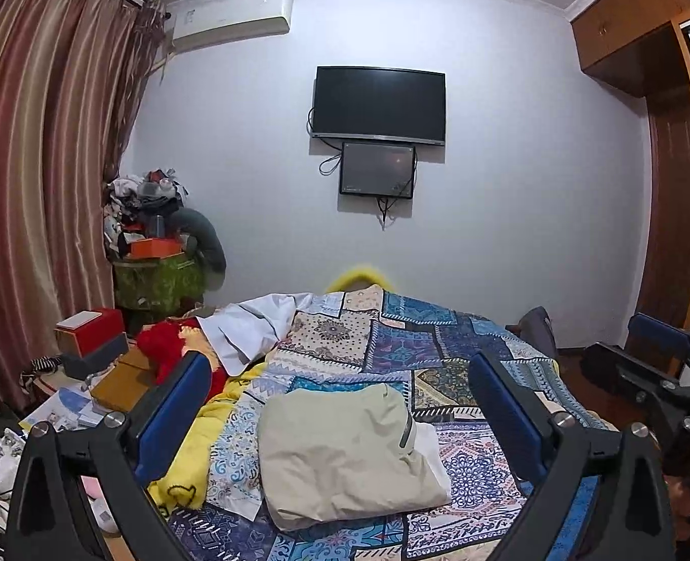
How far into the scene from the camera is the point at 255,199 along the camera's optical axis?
5.831 ft

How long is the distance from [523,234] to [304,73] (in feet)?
5.425

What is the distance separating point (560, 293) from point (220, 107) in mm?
2547

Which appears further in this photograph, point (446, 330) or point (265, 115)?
point (265, 115)

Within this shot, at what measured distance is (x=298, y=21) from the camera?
1.458 m

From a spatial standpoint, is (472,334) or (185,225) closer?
(472,334)

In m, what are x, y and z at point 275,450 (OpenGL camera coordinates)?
(-0.101, -0.253, -0.401)

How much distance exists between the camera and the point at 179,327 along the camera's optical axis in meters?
0.738

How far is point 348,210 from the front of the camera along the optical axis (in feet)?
5.730

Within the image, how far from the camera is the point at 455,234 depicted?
1709mm

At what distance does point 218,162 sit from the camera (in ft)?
5.702

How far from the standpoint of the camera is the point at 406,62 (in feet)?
4.843

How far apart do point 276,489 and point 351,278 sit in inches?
59.03

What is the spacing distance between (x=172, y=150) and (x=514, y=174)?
2210mm

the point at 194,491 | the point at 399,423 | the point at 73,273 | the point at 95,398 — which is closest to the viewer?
the point at 194,491

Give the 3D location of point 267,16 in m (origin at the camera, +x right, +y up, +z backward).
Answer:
(-0.472, 1.604, -1.335)

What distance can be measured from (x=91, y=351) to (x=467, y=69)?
7.671 feet

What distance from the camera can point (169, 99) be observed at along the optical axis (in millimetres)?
1658

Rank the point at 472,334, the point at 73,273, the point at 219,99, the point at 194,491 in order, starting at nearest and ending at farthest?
the point at 194,491 → the point at 472,334 → the point at 73,273 → the point at 219,99

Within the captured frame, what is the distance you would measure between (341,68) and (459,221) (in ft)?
3.688

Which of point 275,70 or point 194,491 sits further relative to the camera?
point 275,70

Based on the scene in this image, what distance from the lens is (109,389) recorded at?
0.583 meters

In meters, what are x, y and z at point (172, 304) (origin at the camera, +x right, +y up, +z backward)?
(-0.953, -0.143, -1.530)
